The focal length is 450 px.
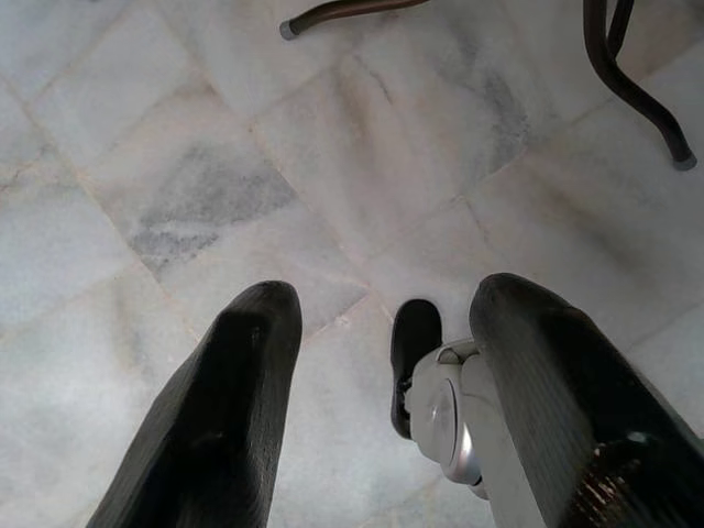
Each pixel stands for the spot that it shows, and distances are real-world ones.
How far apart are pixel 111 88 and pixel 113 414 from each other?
49.8 centimetres

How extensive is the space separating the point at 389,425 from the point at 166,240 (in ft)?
1.408

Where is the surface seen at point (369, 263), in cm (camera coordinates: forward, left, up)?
(66.3, -2.0, 0.0)

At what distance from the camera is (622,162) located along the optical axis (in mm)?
661

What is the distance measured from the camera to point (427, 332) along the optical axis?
631 millimetres

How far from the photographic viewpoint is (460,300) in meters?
0.656

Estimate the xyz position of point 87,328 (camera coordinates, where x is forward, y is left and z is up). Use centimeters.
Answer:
(66.9, 40.2, -9.8)

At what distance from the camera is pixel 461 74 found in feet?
2.232

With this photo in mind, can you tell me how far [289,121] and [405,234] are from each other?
246mm

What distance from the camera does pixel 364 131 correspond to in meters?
0.678

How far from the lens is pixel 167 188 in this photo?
2.230 ft

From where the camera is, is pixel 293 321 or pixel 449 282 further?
pixel 449 282

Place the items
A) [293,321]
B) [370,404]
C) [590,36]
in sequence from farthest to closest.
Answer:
[370,404] → [590,36] → [293,321]

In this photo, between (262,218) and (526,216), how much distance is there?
1.287 ft

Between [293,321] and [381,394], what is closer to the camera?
[293,321]

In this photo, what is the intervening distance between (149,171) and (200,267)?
0.171 meters

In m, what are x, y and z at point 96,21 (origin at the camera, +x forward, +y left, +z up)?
(0.705, 0.410, 0.382)

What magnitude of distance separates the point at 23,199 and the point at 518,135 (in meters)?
0.762

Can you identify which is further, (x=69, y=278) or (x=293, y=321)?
(x=69, y=278)

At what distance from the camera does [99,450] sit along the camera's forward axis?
2.156ft

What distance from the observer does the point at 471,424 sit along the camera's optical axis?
0.256m

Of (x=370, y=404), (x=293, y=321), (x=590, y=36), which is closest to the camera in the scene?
(x=293, y=321)

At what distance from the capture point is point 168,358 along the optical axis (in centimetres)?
66.2
